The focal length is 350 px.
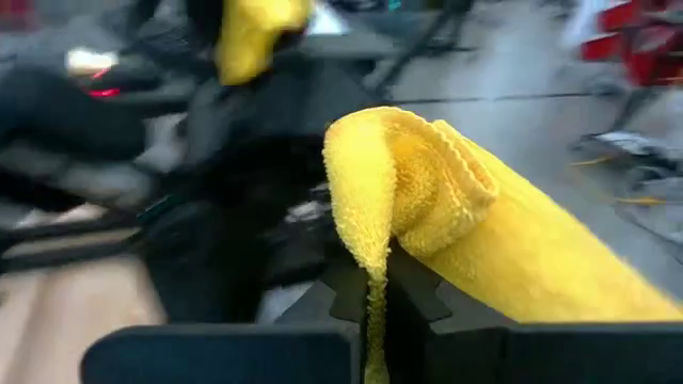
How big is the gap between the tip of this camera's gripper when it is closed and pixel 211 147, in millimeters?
79

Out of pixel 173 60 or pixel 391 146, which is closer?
pixel 391 146

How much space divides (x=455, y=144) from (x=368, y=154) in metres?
0.026

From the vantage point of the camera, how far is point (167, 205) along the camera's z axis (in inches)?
5.16

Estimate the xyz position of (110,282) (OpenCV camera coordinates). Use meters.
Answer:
(-0.309, 0.119, 0.461)

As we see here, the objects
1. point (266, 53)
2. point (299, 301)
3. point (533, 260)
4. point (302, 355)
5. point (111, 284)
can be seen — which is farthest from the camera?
point (111, 284)

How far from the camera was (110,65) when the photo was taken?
0.140 metres

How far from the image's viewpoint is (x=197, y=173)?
0.136 meters

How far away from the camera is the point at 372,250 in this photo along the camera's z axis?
83 millimetres

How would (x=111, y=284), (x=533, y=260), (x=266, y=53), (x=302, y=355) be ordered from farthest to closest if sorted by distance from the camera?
(x=111, y=284), (x=266, y=53), (x=533, y=260), (x=302, y=355)

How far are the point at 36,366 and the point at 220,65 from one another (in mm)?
435

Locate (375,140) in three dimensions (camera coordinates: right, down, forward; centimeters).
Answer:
(0.9, -1.4, 9.3)

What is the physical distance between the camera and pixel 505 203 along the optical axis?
0.099 m

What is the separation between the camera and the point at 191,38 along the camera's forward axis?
147 mm

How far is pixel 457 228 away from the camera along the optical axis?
0.095m

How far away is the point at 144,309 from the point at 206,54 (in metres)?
0.410

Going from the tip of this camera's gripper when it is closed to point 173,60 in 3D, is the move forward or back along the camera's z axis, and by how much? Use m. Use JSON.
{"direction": "forward", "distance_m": 0.037}

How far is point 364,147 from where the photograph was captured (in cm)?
9.1

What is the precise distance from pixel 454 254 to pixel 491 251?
0.010 meters

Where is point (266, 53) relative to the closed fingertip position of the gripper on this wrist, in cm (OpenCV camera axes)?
(-3.9, -7.3, 2.5)

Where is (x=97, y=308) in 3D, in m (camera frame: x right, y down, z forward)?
(-0.306, 0.145, 0.432)

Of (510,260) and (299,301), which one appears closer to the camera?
(299,301)

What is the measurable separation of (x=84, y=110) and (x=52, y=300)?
1.485 feet

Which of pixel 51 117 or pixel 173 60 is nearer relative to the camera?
pixel 51 117

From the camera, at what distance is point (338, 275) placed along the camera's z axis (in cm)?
7.5

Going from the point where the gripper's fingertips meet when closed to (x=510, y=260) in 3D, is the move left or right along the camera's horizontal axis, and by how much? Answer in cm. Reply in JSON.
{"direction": "right", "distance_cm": 3.7}

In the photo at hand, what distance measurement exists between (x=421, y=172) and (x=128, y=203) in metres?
0.101
